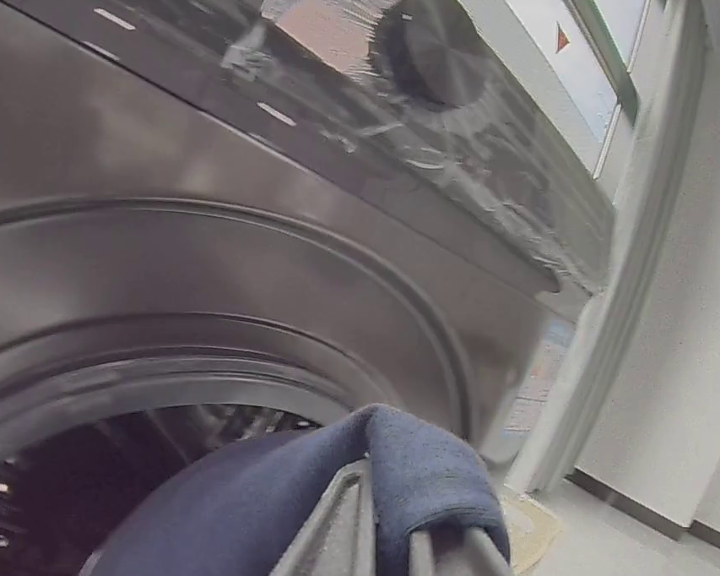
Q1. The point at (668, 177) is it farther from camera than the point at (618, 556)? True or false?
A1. True

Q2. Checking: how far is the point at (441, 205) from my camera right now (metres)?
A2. 0.2 meters

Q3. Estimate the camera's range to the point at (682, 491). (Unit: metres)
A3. 1.8 meters

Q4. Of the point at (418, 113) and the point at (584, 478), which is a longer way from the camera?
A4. The point at (584, 478)

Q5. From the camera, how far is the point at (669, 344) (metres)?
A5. 2.0 meters

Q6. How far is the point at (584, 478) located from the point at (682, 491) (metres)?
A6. 0.5 meters

